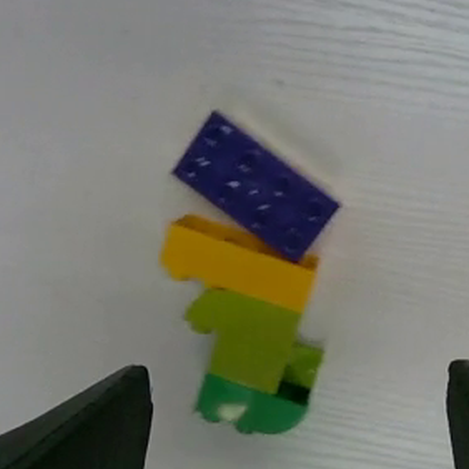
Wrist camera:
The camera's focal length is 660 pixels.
the green lego at column 256, row 330 width: 4.5cm
true distance the green lego at column 256, row 330 to the yellow-orange lego at column 220, row 255: 3.5cm
est. length of the purple-blue lego at column 227, row 167: 6.1cm
distance camera to the green lego at column 256, row 330: 27.5cm
the purple-blue lego at column 227, row 167 distance from lens: 26.0cm
the purple-blue lego at column 227, row 167 real width: 2.9cm
